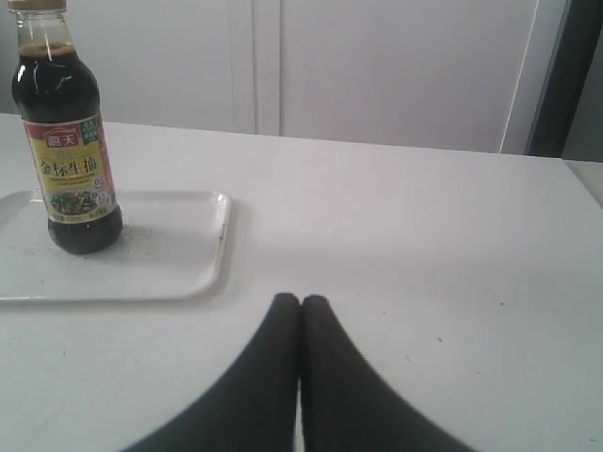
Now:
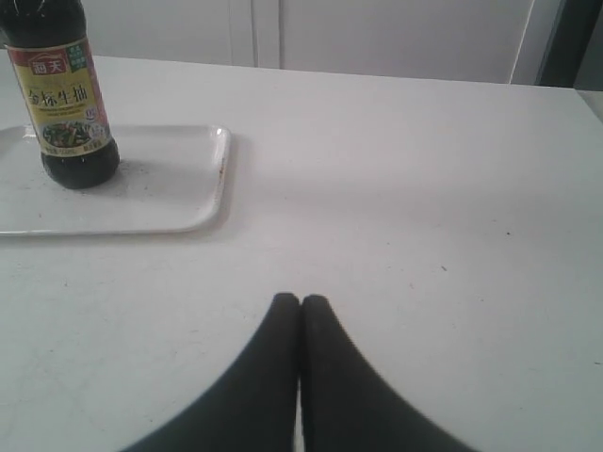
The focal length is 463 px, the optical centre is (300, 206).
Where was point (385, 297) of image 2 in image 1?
[382, 368]
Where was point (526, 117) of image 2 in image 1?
[516, 187]
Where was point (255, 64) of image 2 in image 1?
[256, 131]
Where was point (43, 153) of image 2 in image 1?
[50, 219]
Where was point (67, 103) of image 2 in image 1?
[77, 173]
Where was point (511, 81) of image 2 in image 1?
[501, 150]
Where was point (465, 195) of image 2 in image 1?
[460, 264]
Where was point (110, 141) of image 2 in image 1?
[115, 208]
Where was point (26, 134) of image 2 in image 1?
[34, 199]
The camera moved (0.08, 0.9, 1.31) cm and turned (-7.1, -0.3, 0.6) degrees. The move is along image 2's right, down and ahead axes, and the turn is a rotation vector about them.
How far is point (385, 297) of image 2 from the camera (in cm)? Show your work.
In image 1: (382, 368)
Lens distortion: small
With the camera's turn undone = (382, 368) rotated by (7.1, 0.3, -0.6) degrees = (383, 305)
Disparity in y = 305 - 297 = 8 px, too small to triangulate
Estimated depth ≈ 33.9 cm
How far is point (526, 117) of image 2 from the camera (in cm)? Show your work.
In image 1: (516, 187)
Lens distortion: small
With the camera's turn undone = (516, 187) rotated by (7.1, 0.3, -0.6) degrees = (521, 126)
Disparity in y = 126 - 117 = 9 px, too small to triangulate
Estimated depth ≈ 58.4 cm
